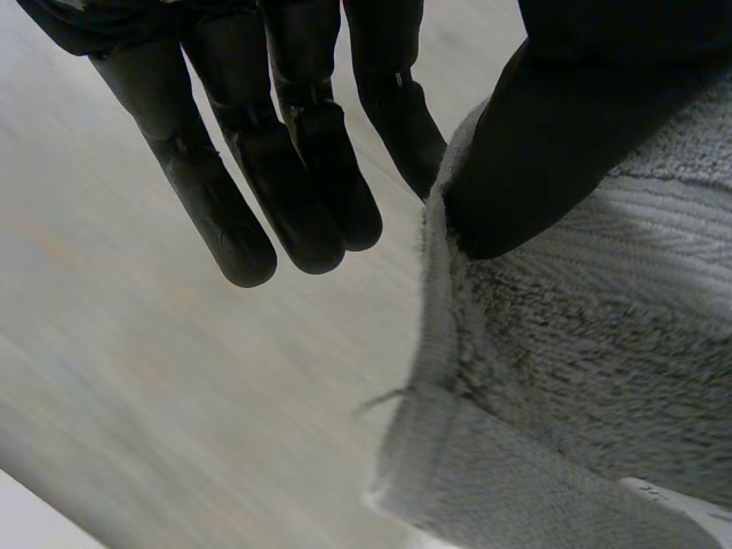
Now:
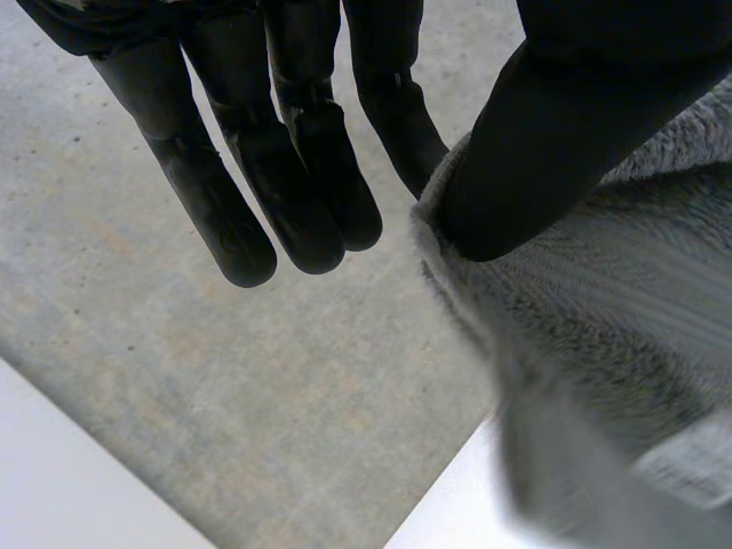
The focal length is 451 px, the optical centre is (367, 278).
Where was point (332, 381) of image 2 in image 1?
[323, 400]
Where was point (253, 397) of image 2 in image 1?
[228, 424]
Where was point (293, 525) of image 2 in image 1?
out of view
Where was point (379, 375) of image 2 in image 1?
[378, 390]
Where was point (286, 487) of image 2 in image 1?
[273, 530]
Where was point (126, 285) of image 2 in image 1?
[66, 295]
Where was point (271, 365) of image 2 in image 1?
[249, 384]
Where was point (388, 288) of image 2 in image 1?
[385, 287]
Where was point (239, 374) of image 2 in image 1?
[211, 397]
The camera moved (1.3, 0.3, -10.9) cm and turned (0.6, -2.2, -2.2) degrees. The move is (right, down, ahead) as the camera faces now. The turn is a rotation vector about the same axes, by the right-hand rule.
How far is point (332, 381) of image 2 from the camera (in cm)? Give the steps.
Same point in image 1: (323, 400)
Lens distortion: small
Without the rotation = (323, 400) rotated by (-0.6, 2.2, 2.2) degrees = (336, 403)
Parallax in y = 403 - 381 = 22 px
Pixels from centre = 403 - 278 = 125 px
Depth = (focal length × move down - pixels from centre × move ahead) / parallax = (451 × 0.3 - 125 × (-10.9)) / 22 = (135.3 - (-1362.5)) / 22 = 1497.8 / 22 = 68.1 cm
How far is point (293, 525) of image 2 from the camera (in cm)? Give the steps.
Same point in image 1: out of view, so can't triangulate
Depth ≈ 64.8 cm
